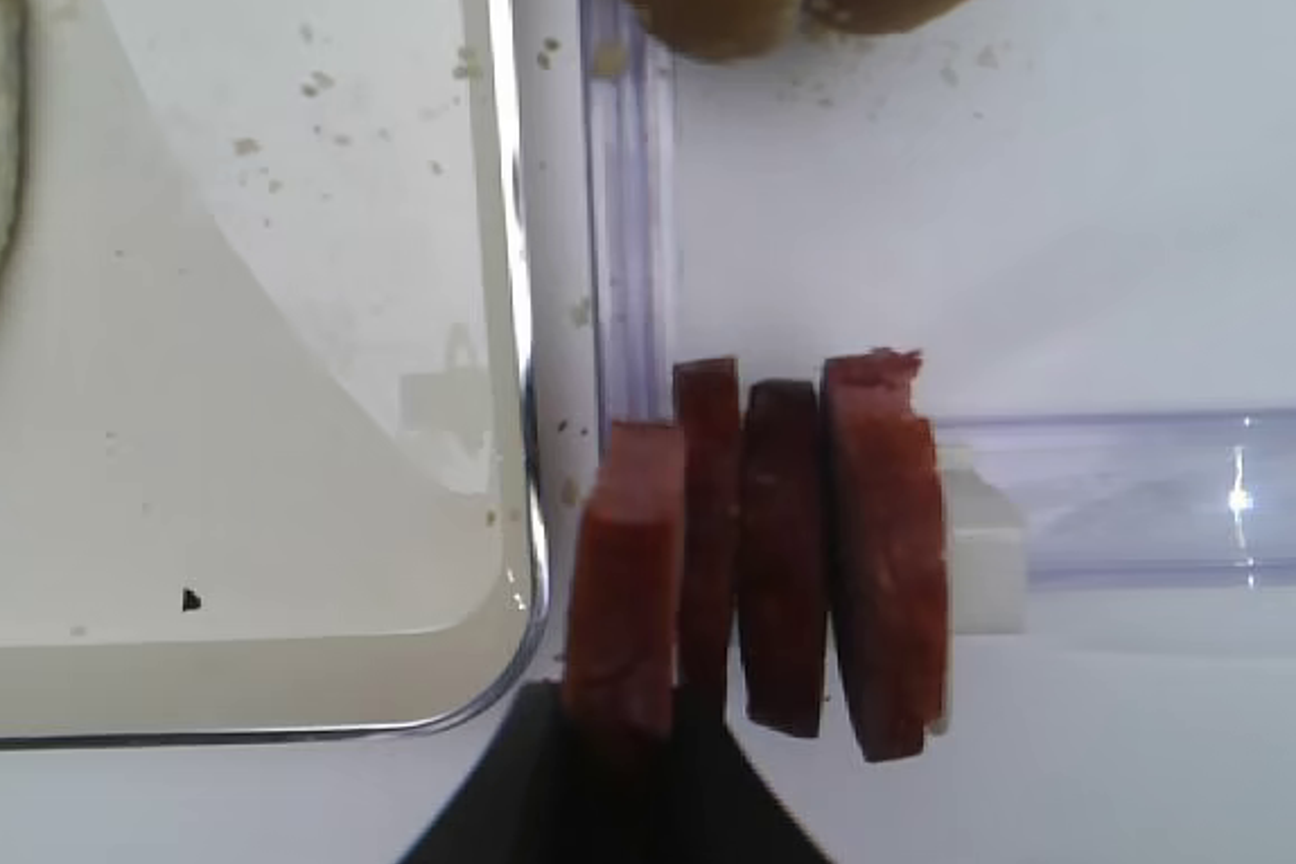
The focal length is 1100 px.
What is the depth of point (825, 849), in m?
0.234
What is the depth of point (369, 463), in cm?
21.5
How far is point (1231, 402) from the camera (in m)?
0.207
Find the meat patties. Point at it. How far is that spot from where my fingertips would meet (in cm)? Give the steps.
Where the fingertips would meet: at (616, 773), depth ≈ 11.9 cm
Meat patties: at (782, 553), depth ≈ 16.0 cm
Ahead = object depth − fingertip depth = 16.0 − 11.9 = 4.1 cm
Right of the fingertips ≈ 2.4 cm
Down from the fingertips ≈ -2.1 cm
Total distance = √(ahead² + right² + down²) = √(4.1² + 2.4² + (-2.1)²) = 5.2 cm
